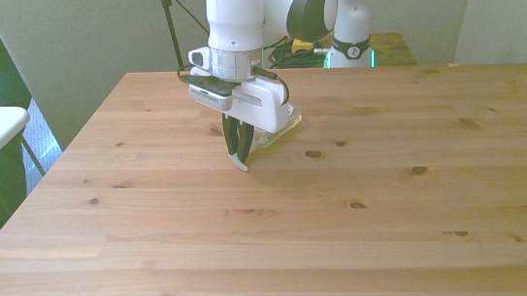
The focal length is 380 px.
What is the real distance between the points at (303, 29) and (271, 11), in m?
0.062
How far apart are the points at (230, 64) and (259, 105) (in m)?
0.078
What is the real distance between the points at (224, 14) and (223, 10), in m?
0.006
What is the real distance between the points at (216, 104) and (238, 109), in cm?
5.2
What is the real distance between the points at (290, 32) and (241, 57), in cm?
9.4
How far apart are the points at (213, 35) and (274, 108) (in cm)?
14.4
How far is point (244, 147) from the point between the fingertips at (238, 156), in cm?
3.8
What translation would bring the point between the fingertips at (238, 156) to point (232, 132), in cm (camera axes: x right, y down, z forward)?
-0.7, -4.7, -2.1
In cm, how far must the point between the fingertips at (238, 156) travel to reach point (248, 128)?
7.4
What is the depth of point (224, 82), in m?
0.610
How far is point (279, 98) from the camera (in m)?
0.585
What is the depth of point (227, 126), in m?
0.674
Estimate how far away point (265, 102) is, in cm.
58.6
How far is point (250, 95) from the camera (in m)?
0.605
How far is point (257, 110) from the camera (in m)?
0.603
